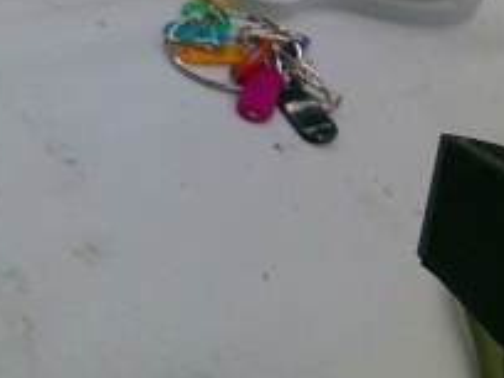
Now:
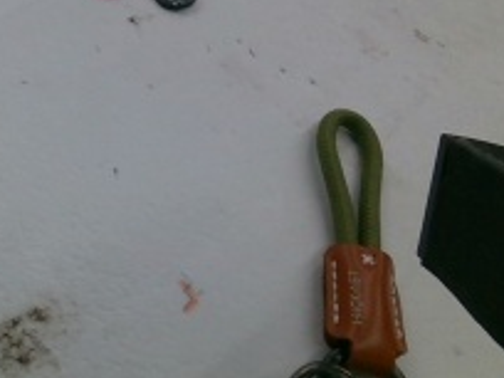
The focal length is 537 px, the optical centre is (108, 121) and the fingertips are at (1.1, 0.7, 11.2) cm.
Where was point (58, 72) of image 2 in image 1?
[213, 182]
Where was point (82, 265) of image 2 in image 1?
[237, 356]
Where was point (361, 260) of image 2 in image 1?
out of view
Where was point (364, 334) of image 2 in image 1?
out of view
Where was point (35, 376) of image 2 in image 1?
out of view
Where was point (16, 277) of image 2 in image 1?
[178, 355]
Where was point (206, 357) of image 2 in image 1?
out of view
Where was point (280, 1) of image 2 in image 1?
[413, 149]
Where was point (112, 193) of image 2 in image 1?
[263, 296]
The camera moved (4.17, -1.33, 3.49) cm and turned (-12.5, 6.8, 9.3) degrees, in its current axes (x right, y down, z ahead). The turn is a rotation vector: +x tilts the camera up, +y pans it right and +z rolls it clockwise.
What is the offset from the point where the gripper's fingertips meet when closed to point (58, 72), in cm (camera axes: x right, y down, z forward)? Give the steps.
Same point in image 1: (213, 182)
Lens distortion: small
Without the rotation = (213, 182) rotated by (12.5, -6.8, -9.3) degrees = (147, 52)
Shift in x = 147 − 58 = 89 px
Pixels from centre = 147 − 108 = 39 px
Depth = (focal length × move right − pixels from centre × move ahead) ÷ shift = (537 × 4.17 − 39 × 3.49) ÷ 89 = (2239.29 − 136.11) ÷ 89 = 2103.18 ÷ 89 = 23.6 cm
Right of the camera = (x − centre x) × depth ÷ focal length = (58 − 108) × 23.6 ÷ 537 = -2.2 cm
Down from the camera = (y − centre y) × depth ÷ focal length = (72 − 121) × 23.6 ÷ 537 = -2.2 cm
From the fingertips = (right, down, depth) − fingertips = (-2.2, -2.2, 23.6) − (1.1, 0.7, 11.2) = (-3.3, -2.9, 12.4) cm
Between the fingers? no
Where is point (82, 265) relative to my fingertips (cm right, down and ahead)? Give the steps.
Same point in image 1: (237, 356)
Lens distortion: small
Without the rotation = (237, 356) rotated by (12.5, -6.8, -9.3) degrees = (189, 207)
Shift in x = 189 − 82 = 107 px
Pixels from centre = 189 − 108 = 81 px
Depth = (focal length × move right − pixels from centre × move ahead) ÷ shift = (537 × 4.17 − 81 × 3.49) ÷ 107 = (2239.29 − 282.69) ÷ 107 = 1956.6 ÷ 107 = 18.3 cm
Right of the camera = (x − centre x) × depth ÷ focal length = (82 − 108) × 18.3 ÷ 537 = -0.9 cm
Down from the camera = (y − centre y) × depth ÷ focal length = (265 − 121) × 18.3 ÷ 537 = 4.9 cm
From the fingertips = (right, down, depth) − fingertips = (-0.9, 4.9, 18.3) − (1.1, 0.7, 11.2) = (-2.0, 4.2, 7.1) cm
Between the fingers? no
